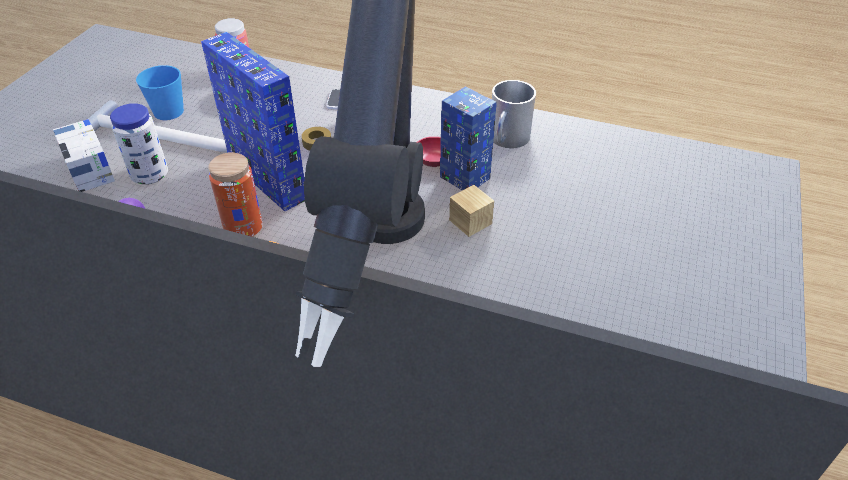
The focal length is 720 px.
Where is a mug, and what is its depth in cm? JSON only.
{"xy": [513, 114], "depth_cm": 140.0}
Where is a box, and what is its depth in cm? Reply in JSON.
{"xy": [84, 155], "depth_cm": 132.2}
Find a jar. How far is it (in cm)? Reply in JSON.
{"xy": [138, 143], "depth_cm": 130.3}
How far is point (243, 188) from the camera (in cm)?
119.0
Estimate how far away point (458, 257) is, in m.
1.24
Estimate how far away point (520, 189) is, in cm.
136.5
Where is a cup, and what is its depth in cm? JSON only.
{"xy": [164, 97], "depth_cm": 147.9}
